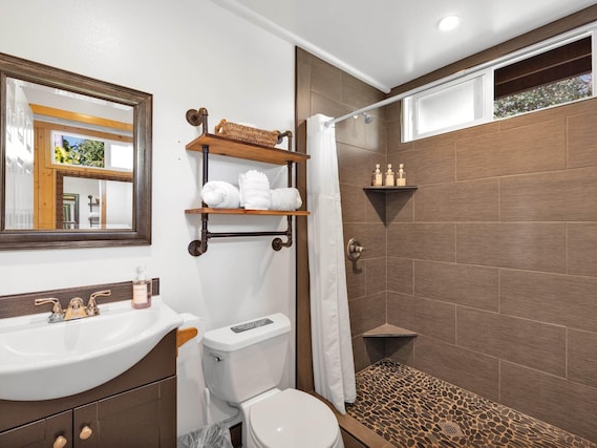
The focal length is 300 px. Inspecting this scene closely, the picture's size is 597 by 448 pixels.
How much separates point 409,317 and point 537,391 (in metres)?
0.86

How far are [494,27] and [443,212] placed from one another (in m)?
1.16

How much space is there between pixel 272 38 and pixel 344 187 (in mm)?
1055

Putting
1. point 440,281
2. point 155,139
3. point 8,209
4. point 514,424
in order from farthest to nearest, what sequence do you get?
1. point 440,281
2. point 514,424
3. point 155,139
4. point 8,209

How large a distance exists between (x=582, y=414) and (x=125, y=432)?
2210 mm

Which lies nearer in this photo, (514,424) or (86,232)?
(86,232)

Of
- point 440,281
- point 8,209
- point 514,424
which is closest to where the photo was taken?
point 8,209

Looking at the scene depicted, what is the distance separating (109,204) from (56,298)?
1.34 ft

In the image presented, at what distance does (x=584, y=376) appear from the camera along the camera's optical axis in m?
1.58

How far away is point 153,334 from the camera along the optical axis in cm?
99

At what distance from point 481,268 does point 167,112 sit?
2.08 metres

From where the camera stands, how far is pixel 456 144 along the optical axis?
2.10 m

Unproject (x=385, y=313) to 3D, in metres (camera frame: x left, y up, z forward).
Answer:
(-0.74, -0.75, 2.52)

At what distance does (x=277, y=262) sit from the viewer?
1.83 m

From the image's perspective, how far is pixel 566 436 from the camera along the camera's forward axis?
160 centimetres

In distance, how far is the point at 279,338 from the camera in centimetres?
157

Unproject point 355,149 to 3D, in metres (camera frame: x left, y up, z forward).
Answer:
(-0.44, 0.57, 2.29)

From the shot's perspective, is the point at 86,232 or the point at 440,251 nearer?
the point at 86,232

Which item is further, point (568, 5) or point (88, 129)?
point (568, 5)

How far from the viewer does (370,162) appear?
2.41m

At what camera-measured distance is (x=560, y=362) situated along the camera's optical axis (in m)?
1.66

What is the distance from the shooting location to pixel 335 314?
1827mm

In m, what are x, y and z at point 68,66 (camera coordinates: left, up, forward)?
(0.90, 0.62, 1.21)
